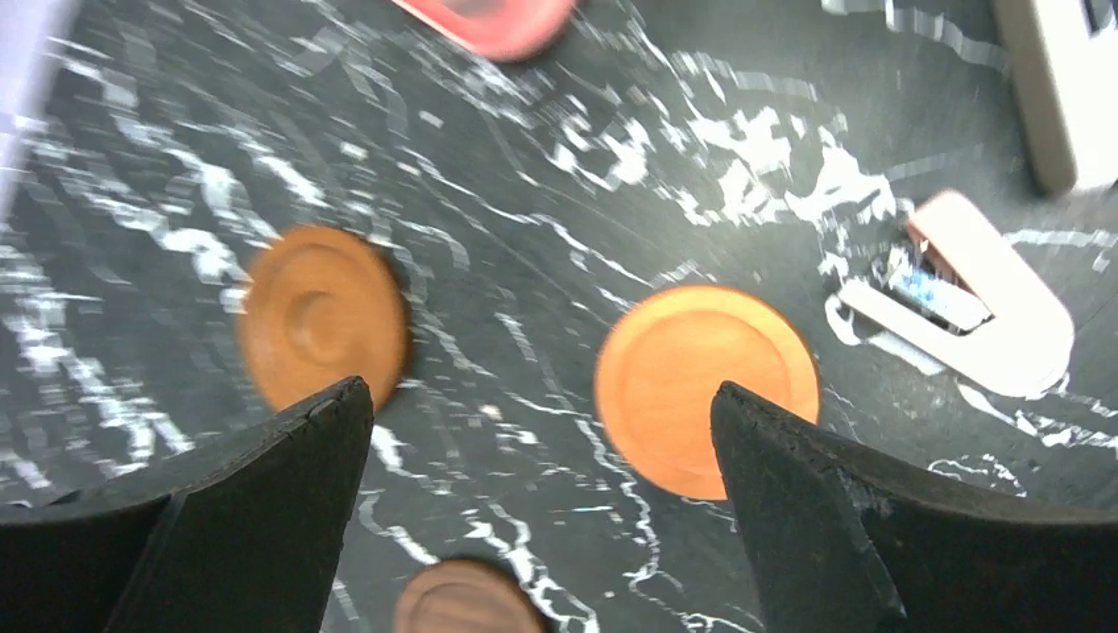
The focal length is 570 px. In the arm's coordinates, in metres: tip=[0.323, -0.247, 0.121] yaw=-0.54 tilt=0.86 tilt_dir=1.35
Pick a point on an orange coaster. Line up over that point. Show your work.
Orange coaster: pixel (700, 336)
Spot straight below the gripper: (626, 346)
Error right in the picture ≈ 0.031 m
Error up in the picture ≈ 0.005 m
Picture right, in the arm's axes = (cos(yaw), sin(yaw)) = (cos(-0.54), sin(-0.54)) = (0.858, -0.514)
Picture up, in the arm's axes = (-sin(yaw), cos(yaw)) = (0.514, 0.858)
Move = error right × picture right + error up × picture up = 0.031 × (0.858, -0.514) + 0.005 × (0.514, 0.858) = (0.029, -0.012) m
Goal = tip + move = (0.323, -0.247) + (0.029, -0.012) = (0.352, -0.259) m
Length of the move = √(0.029² + (-0.012)²) = 0.031 m
Lined up already (within 0.02 m)? 0.031 ≥ 0.02, so no
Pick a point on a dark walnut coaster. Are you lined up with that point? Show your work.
Dark walnut coaster: pixel (459, 599)
Spot straight below the gripper: (626, 346)
Error right in the picture ≈ -0.085 m
Error up in the picture ≈ -0.133 m
Picture right, in the arm's axes = (cos(yaw), sin(yaw)) = (cos(-0.54), sin(-0.54)) = (0.858, -0.514)
Picture up, in the arm's axes = (-sin(yaw), cos(yaw)) = (0.514, 0.858)
Move = error right × picture right + error up × picture up = -0.085 × (0.858, -0.514) + (-0.133) × (0.514, 0.858) = (-0.141, -0.070) m
Goal = tip + move = (0.323, -0.247) + (-0.141, -0.070) = (0.182, -0.317) m
Length of the move = √((-0.141)² + (-0.070)²) = 0.157 m
Lined up (within 0.02 m)? 0.157 ≥ 0.02, so no
